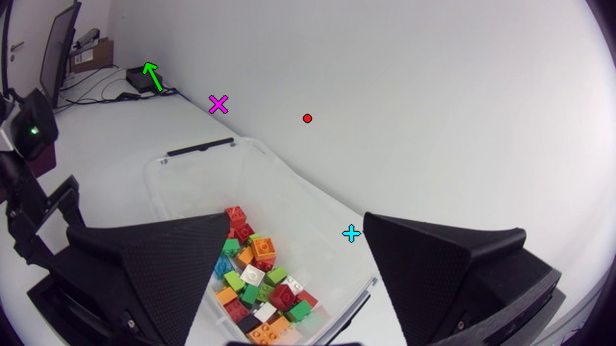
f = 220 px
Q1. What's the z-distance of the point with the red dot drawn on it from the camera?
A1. 540 millimeters

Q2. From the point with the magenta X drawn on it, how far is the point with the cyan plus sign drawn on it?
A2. 625 millimeters

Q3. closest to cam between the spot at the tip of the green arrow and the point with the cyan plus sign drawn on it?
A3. the point with the cyan plus sign drawn on it

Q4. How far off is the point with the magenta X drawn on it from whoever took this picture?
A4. 694 millimeters

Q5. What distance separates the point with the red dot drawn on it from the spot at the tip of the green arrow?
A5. 1017 millimeters

